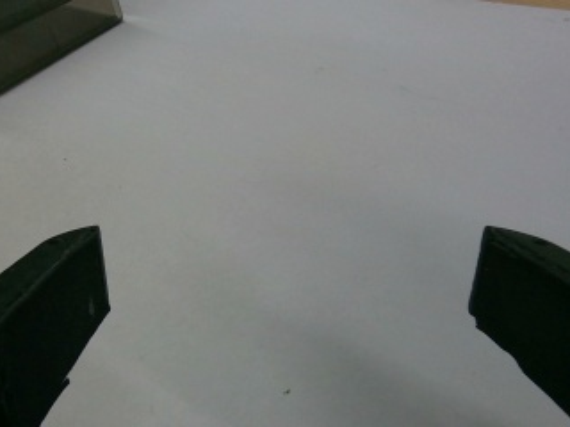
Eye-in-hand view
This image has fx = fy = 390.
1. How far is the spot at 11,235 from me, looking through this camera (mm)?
176 millimeters
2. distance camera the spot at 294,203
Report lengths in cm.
18.6 centimeters
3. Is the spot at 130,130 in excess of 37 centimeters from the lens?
No
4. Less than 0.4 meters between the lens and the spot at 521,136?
Yes
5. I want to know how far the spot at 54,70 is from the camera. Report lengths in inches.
11.0 inches
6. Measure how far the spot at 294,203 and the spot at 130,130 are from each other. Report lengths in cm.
11.5 centimeters
